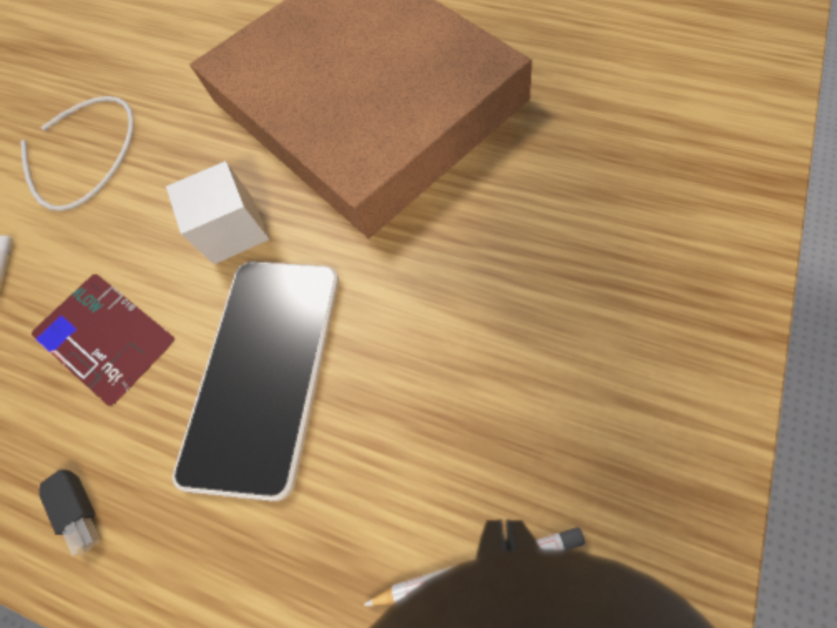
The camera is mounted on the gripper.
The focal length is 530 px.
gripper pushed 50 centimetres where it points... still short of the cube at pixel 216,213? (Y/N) N.
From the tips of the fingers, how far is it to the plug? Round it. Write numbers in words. Twenty-eight centimetres.
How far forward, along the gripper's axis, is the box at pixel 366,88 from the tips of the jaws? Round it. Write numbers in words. Twenty-three centimetres.
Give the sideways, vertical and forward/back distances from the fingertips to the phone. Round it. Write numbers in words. Thirteen centimetres to the left, then one centimetre up, then eighteen centimetres forward.
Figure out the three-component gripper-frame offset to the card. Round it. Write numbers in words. Twenty-four centimetres to the left, then three centimetres up, then twenty-one centimetres forward.
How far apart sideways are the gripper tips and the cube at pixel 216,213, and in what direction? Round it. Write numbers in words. Sixteen centimetres to the left.
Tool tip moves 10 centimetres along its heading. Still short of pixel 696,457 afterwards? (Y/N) Y.
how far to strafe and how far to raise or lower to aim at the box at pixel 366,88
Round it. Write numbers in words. Eight centimetres to the left, then twenty centimetres up.
